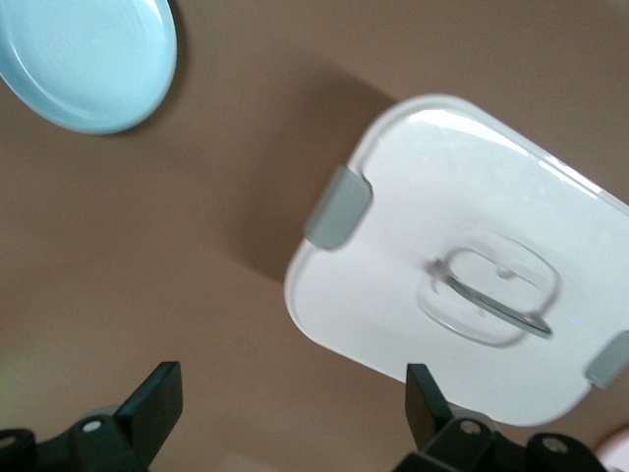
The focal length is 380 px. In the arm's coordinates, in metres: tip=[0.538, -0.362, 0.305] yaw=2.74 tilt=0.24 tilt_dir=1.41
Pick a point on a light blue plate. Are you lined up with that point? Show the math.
Light blue plate: at (90, 63)
Where the gripper would land: (292, 209)
Offset right in the image ≈ -0.200 m
Offset up in the image ≈ 0.165 m
Image right, in the arm's axes = (cos(yaw), sin(yaw)) = (cos(2.74), sin(2.74)) = (-0.920, 0.391)
Image up, in the arm's axes = (-sin(yaw), cos(yaw)) = (-0.391, -0.920)
Move = offset right * image right + offset up * image up = -0.200 * (-0.920, 0.391) + 0.165 * (-0.391, -0.920) = (0.119, -0.230) m
Goal = tip + move = (0.538, -0.362) + (0.119, -0.230) = (0.657, -0.592) m
Length of the move = sqrt(0.119^2 + (-0.230)^2) = 0.259 m
Lined up (within 0.02 m)? 0.259 >= 0.02, so no
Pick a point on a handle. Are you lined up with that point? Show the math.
Handle: at (529, 322)
Where the gripper would land: (292, 209)
Offset right in the image ≈ 0.205 m
Offset up in the image ≈ -0.068 m
Image right, in the arm's axes = (cos(yaw), sin(yaw)) = (cos(2.74), sin(2.74)) = (-0.920, 0.391)
Image up, in the arm's axes = (-sin(yaw), cos(yaw)) = (-0.391, -0.920)
Move = offset right * image right + offset up * image up = 0.205 * (-0.920, 0.391) + (-0.068) * (-0.391, -0.920) = (-0.162, 0.143) m
Goal = tip + move = (0.538, -0.362) + (-0.162, 0.143) = (0.376, -0.219) m
Length of the move = sqrt((-0.162)^2 + 0.143^2) = 0.216 m
Lined up (within 0.02 m)? 0.216 >= 0.02, so no
